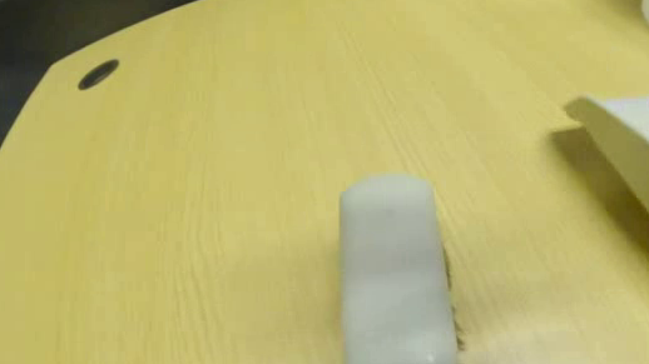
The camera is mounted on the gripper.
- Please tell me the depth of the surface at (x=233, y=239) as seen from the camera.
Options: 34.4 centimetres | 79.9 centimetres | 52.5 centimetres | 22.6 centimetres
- 22.6 centimetres
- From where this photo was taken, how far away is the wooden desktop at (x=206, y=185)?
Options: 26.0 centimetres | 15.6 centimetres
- 26.0 centimetres
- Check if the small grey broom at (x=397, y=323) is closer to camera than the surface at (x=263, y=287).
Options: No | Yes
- Yes
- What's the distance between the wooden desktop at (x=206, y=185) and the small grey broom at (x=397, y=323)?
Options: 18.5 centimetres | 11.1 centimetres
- 18.5 centimetres
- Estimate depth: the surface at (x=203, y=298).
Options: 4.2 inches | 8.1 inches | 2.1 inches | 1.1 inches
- 8.1 inches
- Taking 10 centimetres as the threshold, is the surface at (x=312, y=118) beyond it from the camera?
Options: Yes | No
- Yes
